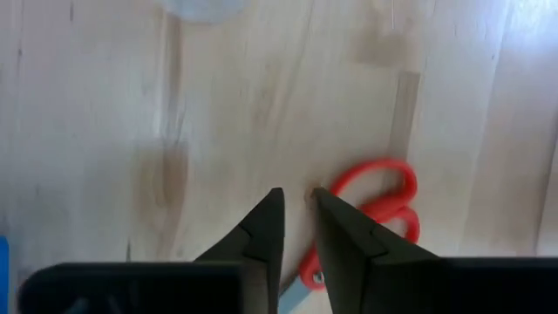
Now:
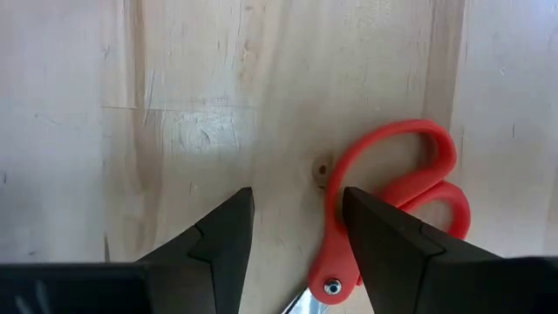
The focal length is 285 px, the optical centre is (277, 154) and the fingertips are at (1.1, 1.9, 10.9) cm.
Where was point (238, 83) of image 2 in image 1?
[254, 122]
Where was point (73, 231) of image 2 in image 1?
[100, 236]
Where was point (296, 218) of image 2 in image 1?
[295, 228]
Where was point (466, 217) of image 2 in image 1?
[417, 234]
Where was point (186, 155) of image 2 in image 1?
[206, 177]
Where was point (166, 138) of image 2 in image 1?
[190, 162]
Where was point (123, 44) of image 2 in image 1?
[161, 83]
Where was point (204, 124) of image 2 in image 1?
[223, 153]
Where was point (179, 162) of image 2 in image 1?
[200, 182]
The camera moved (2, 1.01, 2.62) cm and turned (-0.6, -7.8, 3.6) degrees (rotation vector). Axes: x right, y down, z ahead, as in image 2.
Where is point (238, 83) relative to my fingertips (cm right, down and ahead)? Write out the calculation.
Match in image 1: (254, 122)
Lens distortion: small
With the camera's turn undone = (254, 122) rotated by (0.6, 7.8, -3.6) degrees = (291, 119)
Disparity in x = 291 - 238 = 53 px
Pixels from centre = 291 - 277 = 14 px
Depth = (focal length * move right - pixels from centre * move ahead) / disparity = (285 * 2 - 14 * 2.62) / 53 = (570 - 36.68) / 53 = 533.32 / 53 = 10.1 cm
Right of the camera = (x - centre x) * depth / focal length = (238 - 277) * 10.1 / 285 = -1.4 cm
Down from the camera = (y - centre y) * depth / focal length = (83 - 154) * 10.1 / 285 = -2.5 cm
Offset = (right, down, depth) - fingertips = (-1.4, -2.5, 10.1) - (1.1, 1.9, 10.9) = (-2.5, -4.4, -0.8) cm
Is that point where the fingertips would close? no
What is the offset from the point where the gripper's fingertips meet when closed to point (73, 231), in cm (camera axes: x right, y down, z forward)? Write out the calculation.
Match in image 1: (100, 236)
Lens distortion: small
With the camera's turn undone = (100, 236) rotated by (0.6, 7.8, -3.6) degrees = (155, 236)
Disparity in x = 155 - 73 = 82 px
Pixels from centre = 155 - 277 = -122 px
Depth = (focal length * move right - pixels from centre * move ahead) / disparity = (285 * 2 - (-122) * 2.62) / 82 = (570 - (-319.64)) / 82 = 889.64 / 82 = 10.8 cm
Right of the camera = (x - centre x) * depth / focal length = (73 - 277) * 10.8 / 285 = -7.7 cm
Down from the camera = (y - centre y) * depth / focal length = (231 - 154) * 10.8 / 285 = 2.9 cm
Offset = (right, down, depth) - fingertips = (-7.7, 2.9, 10.8) - (1.1, 1.9, 10.9) = (-8.8, 1.0, -0.1) cm
Is that point where the fingertips would close? no
